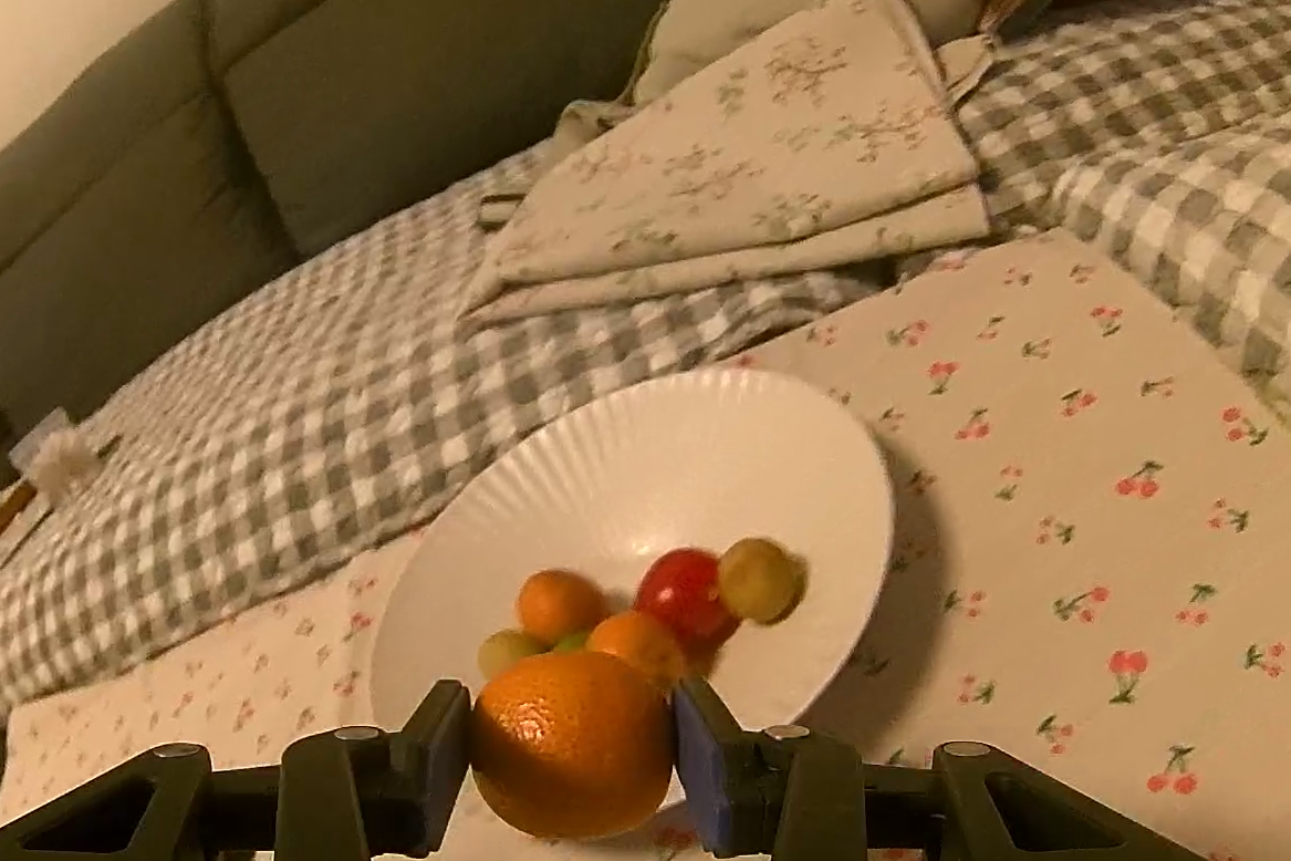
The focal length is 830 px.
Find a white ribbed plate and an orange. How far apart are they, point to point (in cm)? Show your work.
White ribbed plate: pixel (715, 455), depth ≈ 34.1 cm
Orange: pixel (573, 735), depth ≈ 12.0 cm
Offset across the image ≈ 7.9 cm
Depth offset = 34.1 - 12.0 = 22.1 cm
Distance = √(offset across the image² + depth offset²) = √(7.9² + 22.1²) = 23.5 cm
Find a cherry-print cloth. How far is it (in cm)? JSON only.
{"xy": [1126, 590], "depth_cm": 21.5}
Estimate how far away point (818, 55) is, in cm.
45.5
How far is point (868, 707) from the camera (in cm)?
25.0
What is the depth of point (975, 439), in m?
0.29
